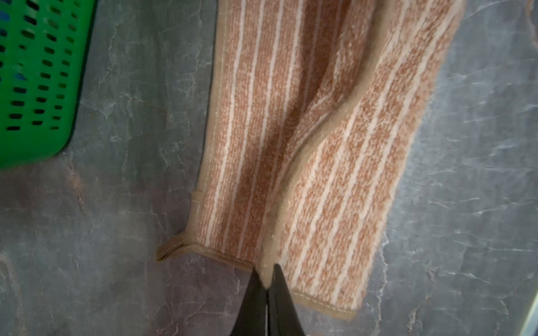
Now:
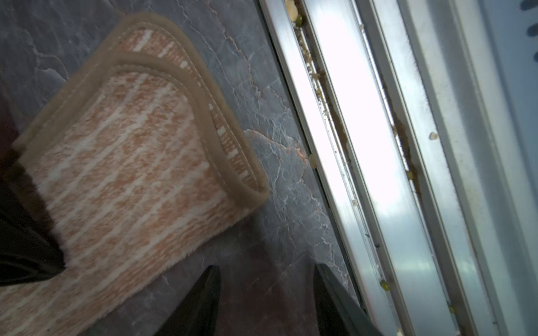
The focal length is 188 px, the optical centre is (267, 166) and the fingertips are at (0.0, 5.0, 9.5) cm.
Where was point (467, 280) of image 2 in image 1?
out of view
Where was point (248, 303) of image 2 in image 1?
[456, 210]
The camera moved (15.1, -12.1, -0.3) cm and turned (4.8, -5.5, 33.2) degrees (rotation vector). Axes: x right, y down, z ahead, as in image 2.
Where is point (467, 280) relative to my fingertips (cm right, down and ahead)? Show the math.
In image 1: out of view, so can't triangulate
Estimated depth ≈ 9.8 cm
Right of the camera ≈ 10.4 cm
Down from the camera ≈ 5.6 cm
From the fingertips = (right, down, depth) − fingertips = (10.4, 5.6, 9.8) − (0.0, 5.0, 9.5) = (10.4, 0.6, 0.3) cm
Between the fingers? no
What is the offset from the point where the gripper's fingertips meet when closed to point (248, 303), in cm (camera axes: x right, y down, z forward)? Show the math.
In image 1: (456, 210)
Lens distortion: small
Corrected for the turn = (456, 210) rotated by (-4.8, 5.5, -33.2) degrees = (492, 102)
Disparity in x = 492 − 248 = 244 px
Pixels from centre = 492 − 267 = 225 px
Depth = (focal length × move right − pixels from centre × move ahead) ÷ disparity = (188 × 15.1 − 225 × (-0.3)) ÷ 244 = (2838.8 − (-67.5)) ÷ 244 = 2906.3 ÷ 244 = 11.9 cm
Right of the camera ≈ -1.2 cm
Down from the camera ≈ 8.1 cm
From the fingertips = (right, down, depth) − fingertips = (-1.2, 8.1, 11.9) − (0.0, 5.0, 9.5) = (-1.2, 3.1, 2.4) cm
Between the fingers? no
